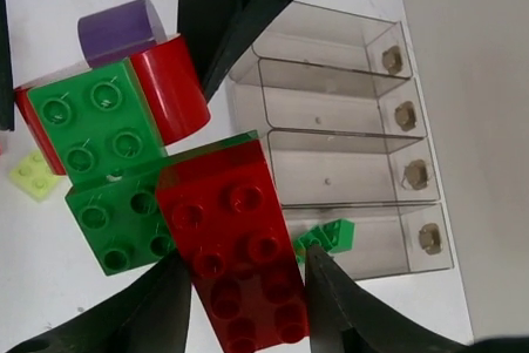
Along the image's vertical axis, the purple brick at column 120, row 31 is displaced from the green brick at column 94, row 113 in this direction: up.
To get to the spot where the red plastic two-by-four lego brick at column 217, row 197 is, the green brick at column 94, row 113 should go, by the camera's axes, 40 mm right, 26 mm down and 15 mm back.
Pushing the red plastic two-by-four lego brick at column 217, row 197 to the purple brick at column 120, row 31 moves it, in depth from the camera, farther
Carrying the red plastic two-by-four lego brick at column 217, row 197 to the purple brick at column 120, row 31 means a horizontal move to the left in the frame.
